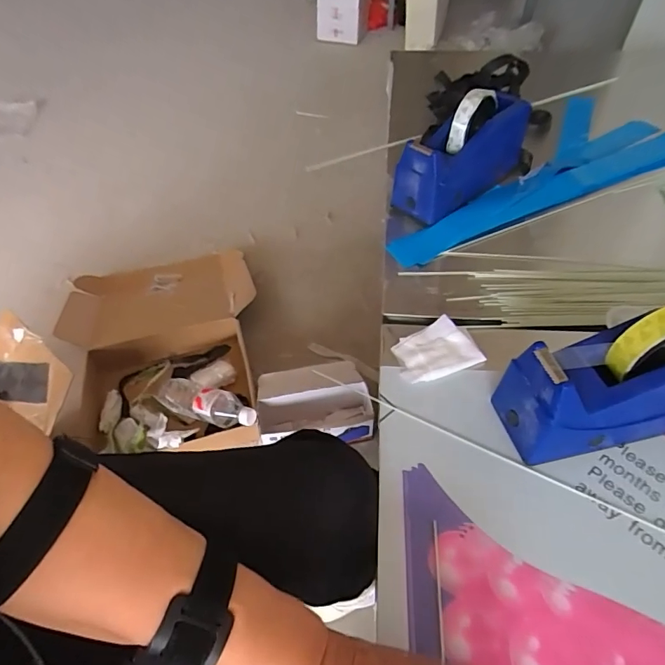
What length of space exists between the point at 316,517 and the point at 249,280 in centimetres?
84.5

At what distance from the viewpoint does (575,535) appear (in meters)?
0.348

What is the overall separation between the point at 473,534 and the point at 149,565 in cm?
23.9

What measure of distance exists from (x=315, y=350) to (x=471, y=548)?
721 mm

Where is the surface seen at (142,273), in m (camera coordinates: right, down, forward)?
(-0.506, -0.157, 1.210)

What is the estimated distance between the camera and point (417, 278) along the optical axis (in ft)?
1.768

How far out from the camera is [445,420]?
16.33 inches

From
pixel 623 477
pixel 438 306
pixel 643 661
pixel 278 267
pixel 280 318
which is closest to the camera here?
pixel 643 661

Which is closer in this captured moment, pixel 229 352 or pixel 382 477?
pixel 382 477

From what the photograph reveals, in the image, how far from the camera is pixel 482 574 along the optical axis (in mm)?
334

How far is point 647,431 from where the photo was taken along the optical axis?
1.245ft

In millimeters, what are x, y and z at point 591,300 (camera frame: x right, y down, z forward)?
(283, -35, 498)

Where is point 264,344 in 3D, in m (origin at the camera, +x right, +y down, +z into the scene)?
(-0.158, 0.028, 1.055)

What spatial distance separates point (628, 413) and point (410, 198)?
0.350 metres

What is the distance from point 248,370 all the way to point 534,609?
2.380 feet

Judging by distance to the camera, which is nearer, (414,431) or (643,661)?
(643,661)

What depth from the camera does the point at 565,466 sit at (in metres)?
0.379

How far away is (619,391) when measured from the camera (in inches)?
13.44

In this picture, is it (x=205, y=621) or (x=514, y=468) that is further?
(x=514, y=468)

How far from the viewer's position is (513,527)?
353 millimetres

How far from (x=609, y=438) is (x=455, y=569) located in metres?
0.166

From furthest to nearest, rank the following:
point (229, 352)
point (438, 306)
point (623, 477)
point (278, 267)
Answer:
point (278, 267)
point (229, 352)
point (438, 306)
point (623, 477)

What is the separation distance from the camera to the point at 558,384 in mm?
323
